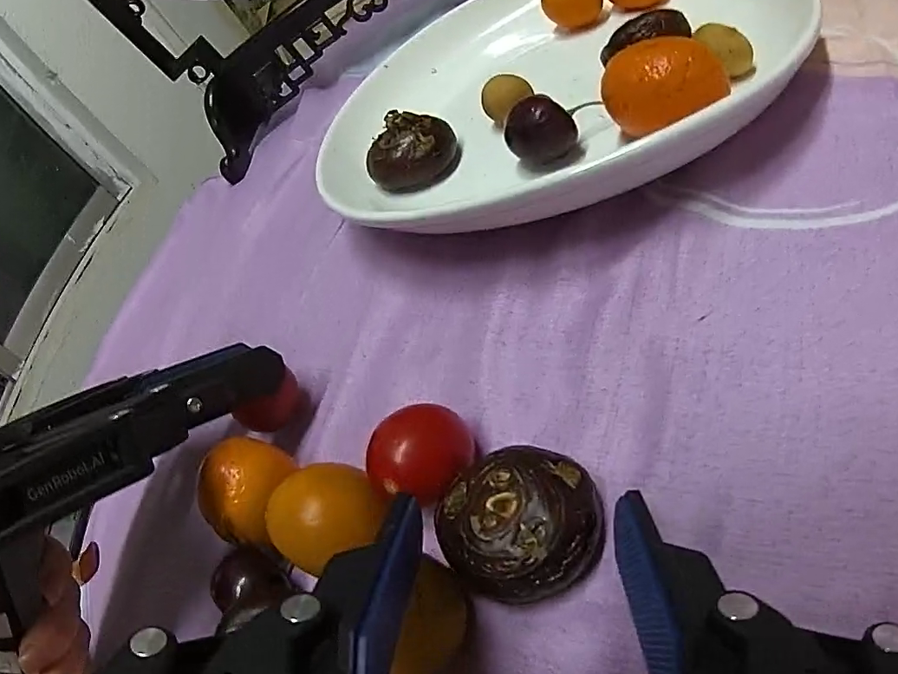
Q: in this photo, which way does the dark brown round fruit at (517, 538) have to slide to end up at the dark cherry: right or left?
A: left
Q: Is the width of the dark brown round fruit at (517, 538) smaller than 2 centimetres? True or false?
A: false
